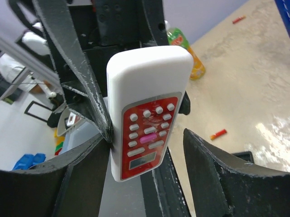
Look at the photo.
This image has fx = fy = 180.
what's the side-to-side gap from the fingers to the small red battery near (218, 133) -> From here, 17.7 cm right.
how far do the fingers have to go forward to get to the small red battery near (218, 133) -> Something like 16.0 cm.
